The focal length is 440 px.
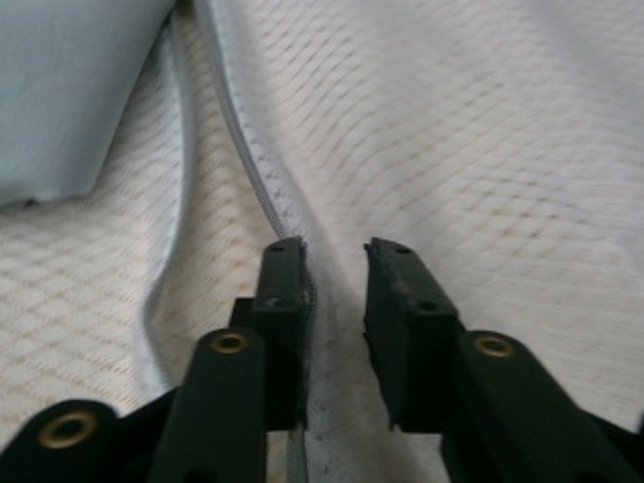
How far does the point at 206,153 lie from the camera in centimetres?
13.2

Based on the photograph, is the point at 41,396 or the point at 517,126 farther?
the point at 517,126

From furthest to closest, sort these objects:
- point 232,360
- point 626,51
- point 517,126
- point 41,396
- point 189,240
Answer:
point 626,51 > point 517,126 > point 189,240 > point 41,396 > point 232,360

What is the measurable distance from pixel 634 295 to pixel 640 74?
0.10 m

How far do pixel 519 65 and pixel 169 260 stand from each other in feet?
0.47

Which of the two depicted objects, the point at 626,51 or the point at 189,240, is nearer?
the point at 189,240

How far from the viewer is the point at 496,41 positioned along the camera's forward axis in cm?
17.4

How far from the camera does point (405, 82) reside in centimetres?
15.9

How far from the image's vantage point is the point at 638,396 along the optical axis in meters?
0.11

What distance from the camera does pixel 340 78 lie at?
6.18 inches

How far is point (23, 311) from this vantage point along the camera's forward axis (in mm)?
112

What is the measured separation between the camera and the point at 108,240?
0.407ft

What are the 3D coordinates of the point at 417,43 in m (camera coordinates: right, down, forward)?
(0.036, -0.075, 0.169)

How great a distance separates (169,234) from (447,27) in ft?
0.44

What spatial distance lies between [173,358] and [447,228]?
0.277 feet

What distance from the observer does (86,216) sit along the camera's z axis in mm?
127

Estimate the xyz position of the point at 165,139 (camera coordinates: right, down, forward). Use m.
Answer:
(-0.050, -0.033, 0.139)
